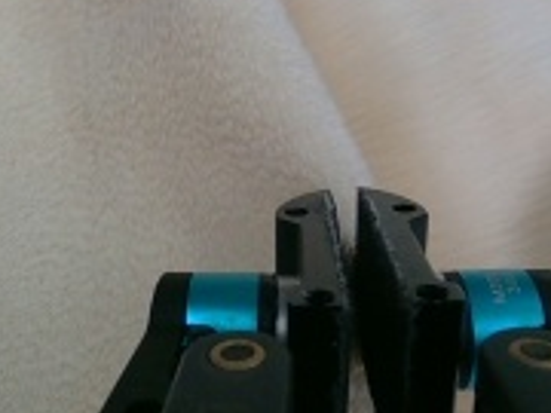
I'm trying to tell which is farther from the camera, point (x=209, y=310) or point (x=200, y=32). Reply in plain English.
Point (x=200, y=32), it's more distant.
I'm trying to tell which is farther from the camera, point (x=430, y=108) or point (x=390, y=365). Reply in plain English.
Point (x=430, y=108), it's more distant.
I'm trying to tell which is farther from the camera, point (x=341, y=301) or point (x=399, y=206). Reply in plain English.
Point (x=399, y=206), it's more distant.
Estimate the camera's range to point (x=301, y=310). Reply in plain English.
Close to 0.080 meters.
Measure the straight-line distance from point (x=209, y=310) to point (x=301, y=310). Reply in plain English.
Around 0.013 meters.
